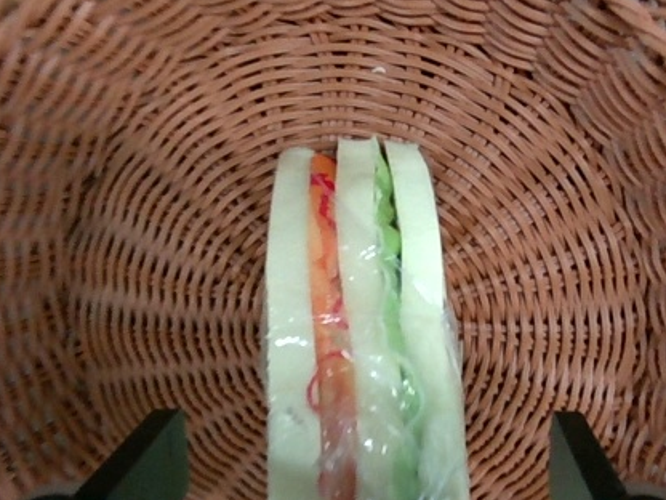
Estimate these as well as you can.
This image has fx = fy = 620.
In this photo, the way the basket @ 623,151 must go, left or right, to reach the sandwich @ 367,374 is left.
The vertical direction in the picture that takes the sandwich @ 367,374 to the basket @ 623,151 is up.
